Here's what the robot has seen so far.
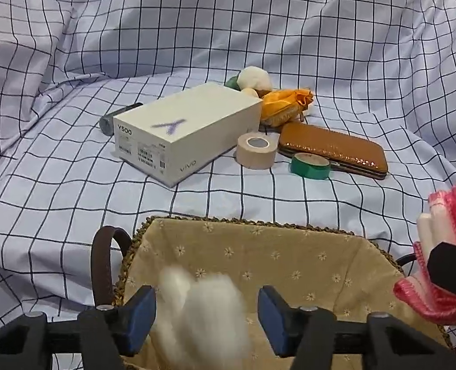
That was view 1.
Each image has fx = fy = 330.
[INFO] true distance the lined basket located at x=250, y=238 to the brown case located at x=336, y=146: 7.8 inches.
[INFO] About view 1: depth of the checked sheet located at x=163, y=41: 21.7 inches.
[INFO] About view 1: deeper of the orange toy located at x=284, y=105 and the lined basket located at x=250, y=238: The orange toy.
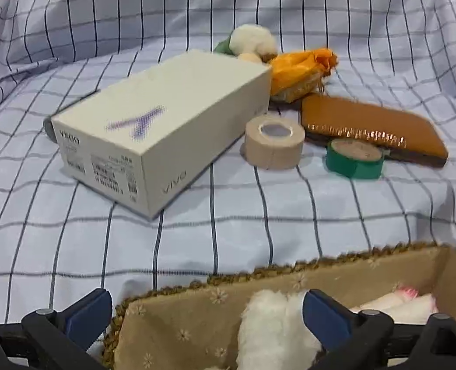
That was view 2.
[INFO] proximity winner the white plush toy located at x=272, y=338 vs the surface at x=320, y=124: The white plush toy located at x=272, y=338.
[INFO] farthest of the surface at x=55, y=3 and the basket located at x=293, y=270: The surface at x=55, y=3.
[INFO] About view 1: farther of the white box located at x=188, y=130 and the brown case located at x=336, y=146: The brown case.
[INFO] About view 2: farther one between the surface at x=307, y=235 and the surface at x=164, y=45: The surface at x=164, y=45.
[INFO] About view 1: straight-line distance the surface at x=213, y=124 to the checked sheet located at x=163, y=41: 11.6 inches.
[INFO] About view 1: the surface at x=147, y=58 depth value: 22.2 inches.
